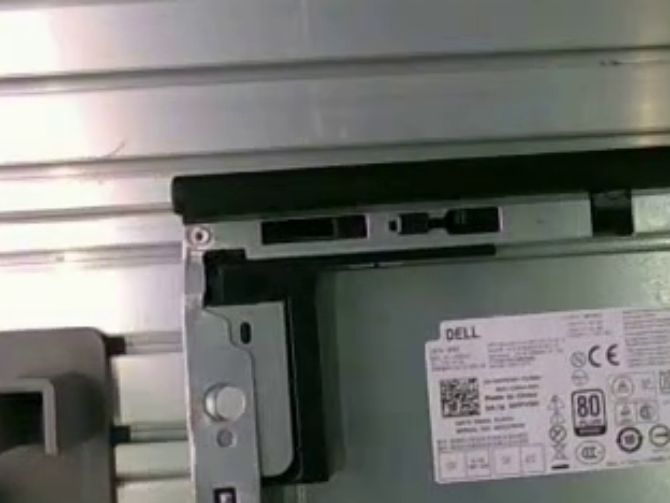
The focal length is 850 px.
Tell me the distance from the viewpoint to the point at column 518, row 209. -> 217 millimeters.
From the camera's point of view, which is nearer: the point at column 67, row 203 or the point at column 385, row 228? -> The point at column 385, row 228.
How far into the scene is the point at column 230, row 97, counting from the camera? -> 389 millimeters.
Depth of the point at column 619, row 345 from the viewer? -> 224 millimeters.
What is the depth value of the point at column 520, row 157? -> 218 millimeters.
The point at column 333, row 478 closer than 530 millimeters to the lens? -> Yes.
